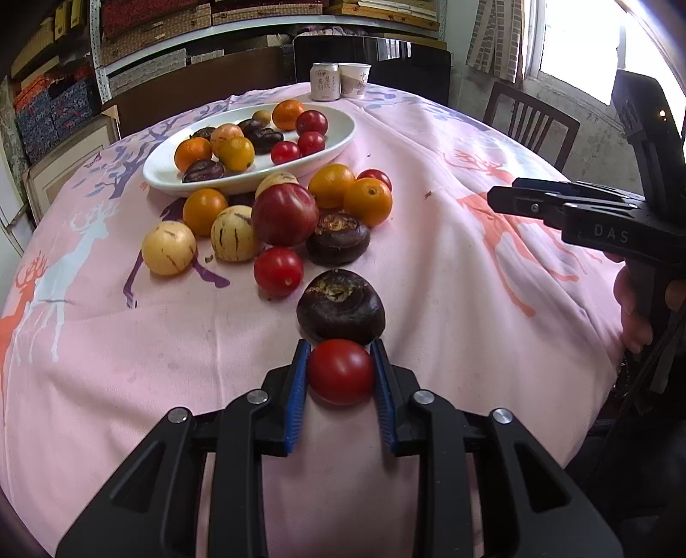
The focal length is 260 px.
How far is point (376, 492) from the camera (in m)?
0.084
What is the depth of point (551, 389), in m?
0.101
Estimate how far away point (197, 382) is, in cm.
11.7
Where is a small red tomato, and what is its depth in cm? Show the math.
Pixel: (277, 270)
Edges: (261, 253), (296, 288)
Size in pixels = √((296 − 261)² + (288 − 253)²) = 49 px
True size ≈ 2.8 cm
Depth = focal length × true size / size in pixels = 260 × 2.8 / 49 = 14.9 cm
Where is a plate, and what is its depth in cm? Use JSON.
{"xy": [160, 173], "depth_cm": 23.6}
